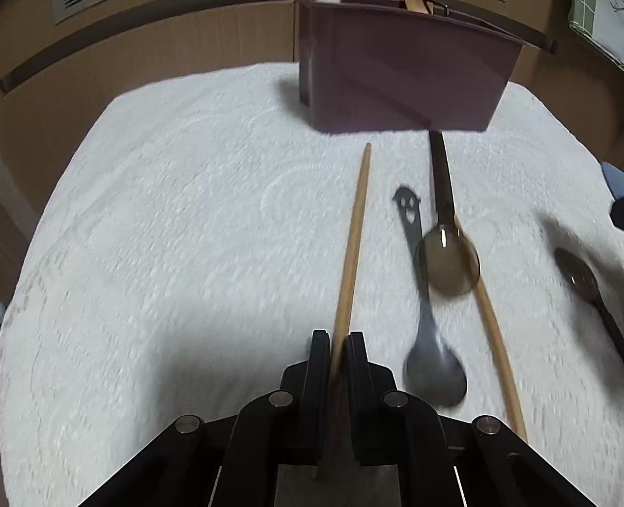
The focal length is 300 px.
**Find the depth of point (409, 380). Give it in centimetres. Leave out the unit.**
11.6

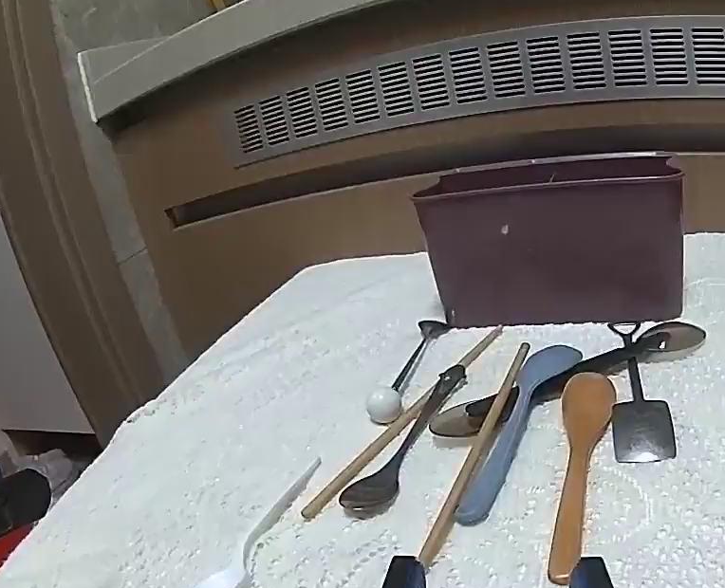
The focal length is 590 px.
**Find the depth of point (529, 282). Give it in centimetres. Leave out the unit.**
40.3

